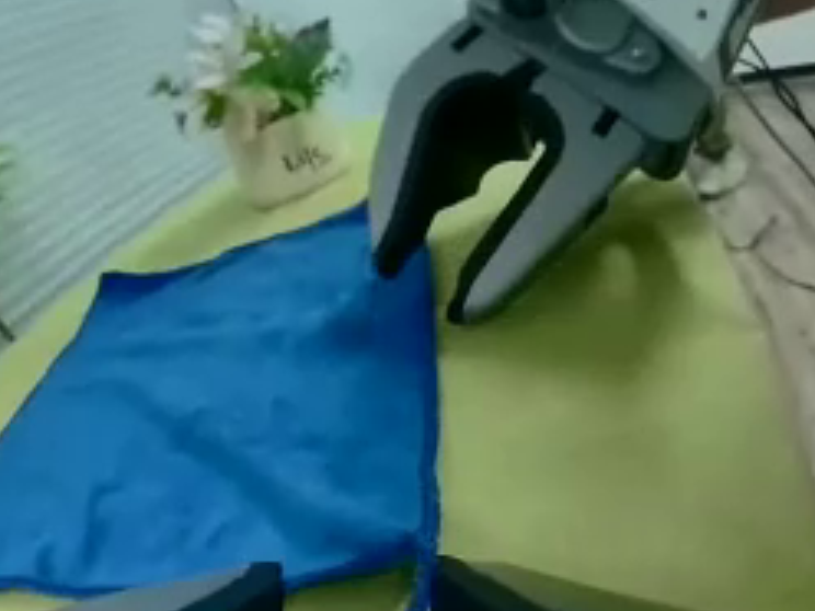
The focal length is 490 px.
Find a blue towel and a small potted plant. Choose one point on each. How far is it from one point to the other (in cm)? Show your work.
Blue towel: at (234, 408), depth ~ 20.0 cm
Small potted plant: at (254, 83), depth ~ 40.6 cm
Gap in the image plane ~ 24.5 cm
Depth gap = 40.6 - 20.0 = 20.6 cm
Straight-line distance = sqrt(gap in the image plane**2 + depth gap**2) = sqrt(24.5**2 + 20.6**2) = 32.0 cm
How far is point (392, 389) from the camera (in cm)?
18.4
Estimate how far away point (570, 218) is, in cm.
17.1
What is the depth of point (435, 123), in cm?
19.9
